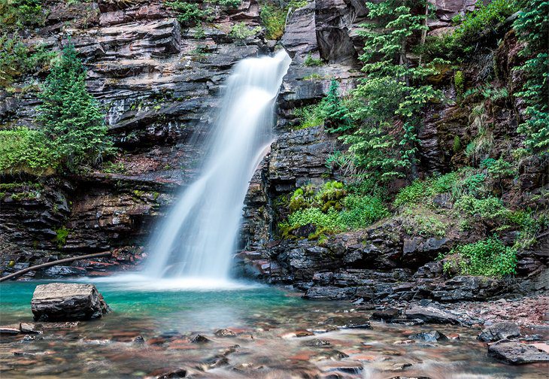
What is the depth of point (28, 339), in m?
5.59
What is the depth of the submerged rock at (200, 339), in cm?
575.0
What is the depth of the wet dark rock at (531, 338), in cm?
557.8
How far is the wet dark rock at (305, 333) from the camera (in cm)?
621.9
